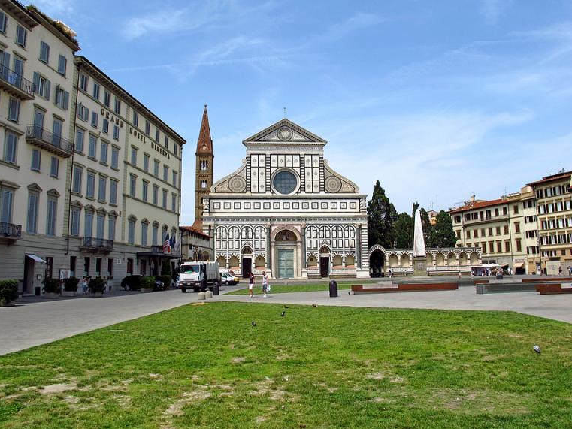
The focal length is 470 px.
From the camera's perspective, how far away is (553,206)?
6934 cm

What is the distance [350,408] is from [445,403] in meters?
1.36

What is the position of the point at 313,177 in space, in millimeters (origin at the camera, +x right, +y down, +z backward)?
(4364, -5947, -76590)

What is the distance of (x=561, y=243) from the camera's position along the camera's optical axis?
67795 mm

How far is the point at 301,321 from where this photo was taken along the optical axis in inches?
616

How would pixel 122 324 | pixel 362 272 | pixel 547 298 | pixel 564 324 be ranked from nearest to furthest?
1. pixel 564 324
2. pixel 122 324
3. pixel 547 298
4. pixel 362 272

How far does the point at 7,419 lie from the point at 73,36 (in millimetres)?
39134

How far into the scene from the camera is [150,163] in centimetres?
5170

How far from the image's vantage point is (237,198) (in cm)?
7505

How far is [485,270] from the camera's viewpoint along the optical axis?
70031mm

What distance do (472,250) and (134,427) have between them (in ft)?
259

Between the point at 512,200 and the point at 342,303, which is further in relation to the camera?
the point at 512,200

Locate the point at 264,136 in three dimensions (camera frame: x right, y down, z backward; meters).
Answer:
(-3.56, -12.74, -77.19)

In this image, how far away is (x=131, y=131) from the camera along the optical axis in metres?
47.5

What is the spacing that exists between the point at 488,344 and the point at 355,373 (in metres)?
4.07

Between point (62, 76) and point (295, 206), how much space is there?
4402 cm

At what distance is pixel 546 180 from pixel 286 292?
168 feet

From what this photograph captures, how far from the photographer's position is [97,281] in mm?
34361

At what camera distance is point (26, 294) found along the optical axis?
105 ft

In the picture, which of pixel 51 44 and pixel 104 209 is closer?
pixel 51 44

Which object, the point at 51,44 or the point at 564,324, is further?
the point at 51,44

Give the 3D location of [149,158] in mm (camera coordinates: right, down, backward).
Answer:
(-14845, -6067, -51576)

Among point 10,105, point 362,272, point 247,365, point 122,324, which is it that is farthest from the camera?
point 362,272
